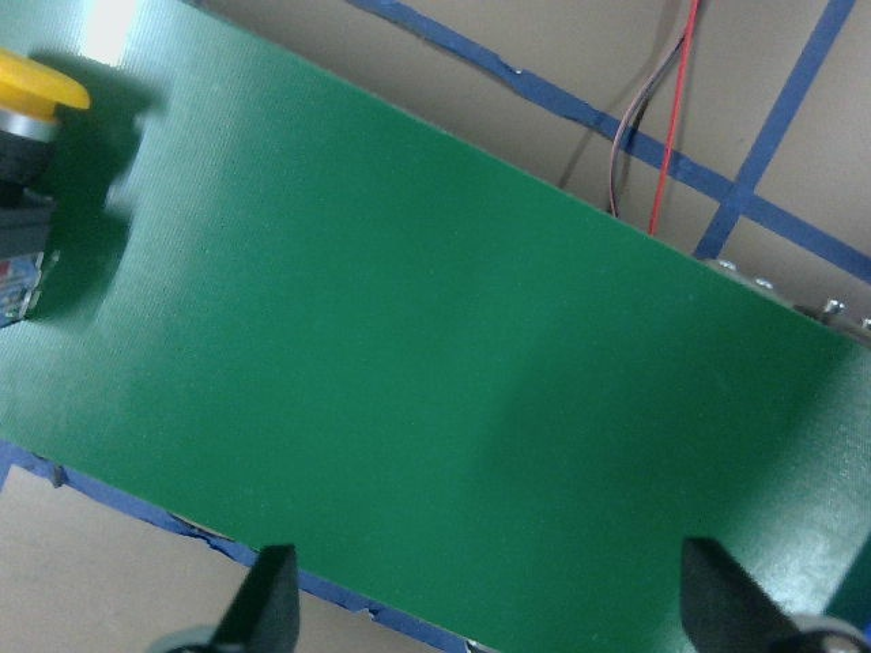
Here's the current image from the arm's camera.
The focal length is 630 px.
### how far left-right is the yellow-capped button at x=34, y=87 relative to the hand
Approximately 0.116 metres to the left.

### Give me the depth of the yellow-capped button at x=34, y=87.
Around 0.162 metres.

